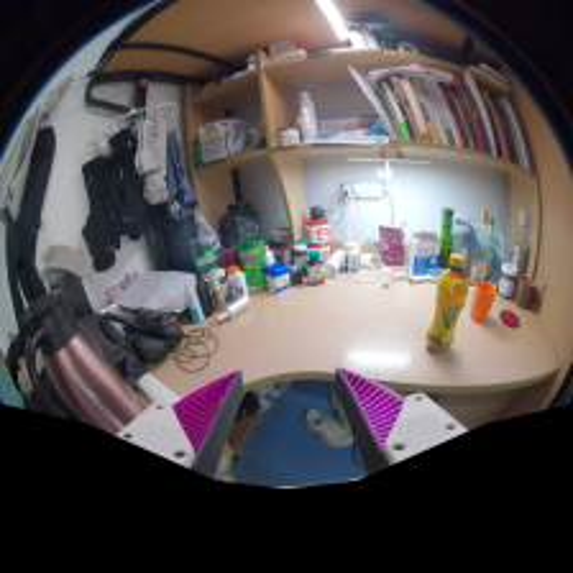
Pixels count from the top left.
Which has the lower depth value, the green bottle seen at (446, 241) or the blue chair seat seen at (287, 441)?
the green bottle
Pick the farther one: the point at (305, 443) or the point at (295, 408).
the point at (295, 408)
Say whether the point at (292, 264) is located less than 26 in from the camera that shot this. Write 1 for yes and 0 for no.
0
